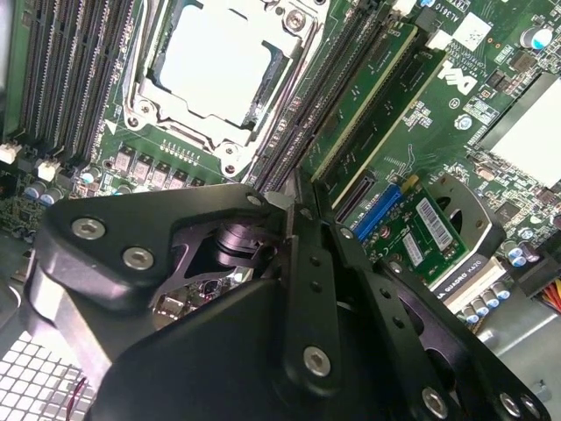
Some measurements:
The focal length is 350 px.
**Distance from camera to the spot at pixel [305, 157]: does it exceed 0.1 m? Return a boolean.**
True

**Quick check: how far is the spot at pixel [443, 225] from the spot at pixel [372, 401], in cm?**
The 3D distance between the spot at pixel [443, 225] and the spot at pixel [372, 401] comes to 9.9 cm.

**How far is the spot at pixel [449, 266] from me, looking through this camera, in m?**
In camera coordinates, the spot at pixel [449, 266] has a depth of 0.135 m.

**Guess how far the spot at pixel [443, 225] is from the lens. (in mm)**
The distance between the lens and the spot at pixel [443, 225] is 148 mm.

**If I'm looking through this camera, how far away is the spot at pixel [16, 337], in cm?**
Measured from the camera, the spot at pixel [16, 337] is 18.5 cm away.

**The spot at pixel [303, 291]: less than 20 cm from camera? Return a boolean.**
True

